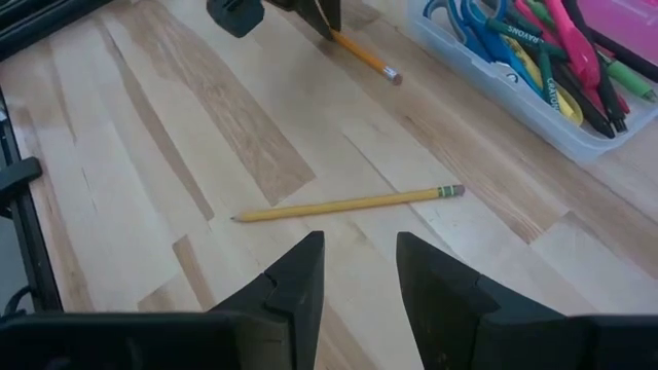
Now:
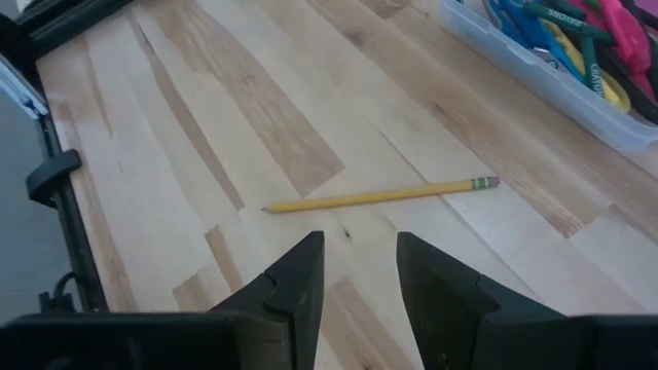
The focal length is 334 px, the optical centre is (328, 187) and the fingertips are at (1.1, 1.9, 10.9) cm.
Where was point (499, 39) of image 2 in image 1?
[463, 53]
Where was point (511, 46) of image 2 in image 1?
[474, 60]
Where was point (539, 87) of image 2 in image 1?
[501, 99]
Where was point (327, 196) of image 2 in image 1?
[298, 205]
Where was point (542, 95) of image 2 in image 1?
[504, 106]
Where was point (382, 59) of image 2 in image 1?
[353, 69]
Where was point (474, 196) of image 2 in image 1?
[440, 204]
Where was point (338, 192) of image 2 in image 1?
[309, 201]
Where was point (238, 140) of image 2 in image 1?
[208, 148]
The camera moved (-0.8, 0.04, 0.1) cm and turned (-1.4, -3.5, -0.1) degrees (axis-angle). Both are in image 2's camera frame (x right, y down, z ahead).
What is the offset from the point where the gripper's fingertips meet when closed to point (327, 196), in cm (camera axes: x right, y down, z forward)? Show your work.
Match in image 1: (298, 205)
Lens distortion: small
Without the rotation = (298, 205) rotated by (1.4, 3.5, 0.1) degrees = (318, 197)
Disparity in x = 318 - 327 = -9 px, too small to triangulate
Depth ≈ 28.1 cm
Right of the camera = (x - centre x) · depth / focal length = (327 - 328) · 28.1 / 334 = -0.1 cm
Down from the camera = (y - centre y) · depth / focal length = (196 - 187) · 28.1 / 334 = 0.8 cm
From the fingertips = (right, down, depth) - fingertips = (-0.1, 0.8, 28.1) - (1.1, 1.9, 10.9) = (-1.2, -1.1, 17.2) cm
Between the fingers? no
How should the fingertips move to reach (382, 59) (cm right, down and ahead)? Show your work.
Match in image 1: (353, 69)
Lens distortion: small
Without the rotation = (353, 69) rotated by (1.4, 3.5, 0.1) degrees = (374, 59)
Disparity in x = 374 - 382 = -8 px, too small to triangulate
Depth ≈ 32.9 cm
Right of the camera = (x - centre x) · depth / focal length = (382 - 328) · 32.9 / 334 = 5.3 cm
Down from the camera = (y - centre y) · depth / focal length = (59 - 187) · 32.9 / 334 = -12.6 cm
From the fingertips = (right, down, depth) - fingertips = (5.3, -12.6, 32.9) - (1.1, 1.9, 10.9) = (4.2, -14.5, 22.0) cm
Between the fingers? no
